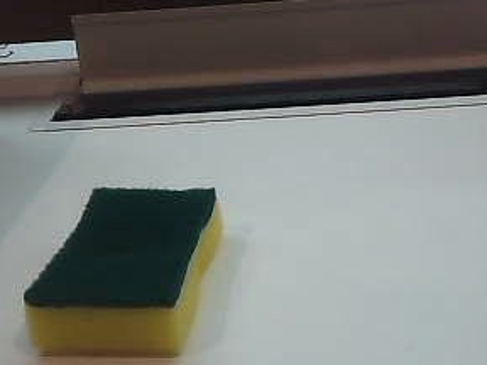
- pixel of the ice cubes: not found
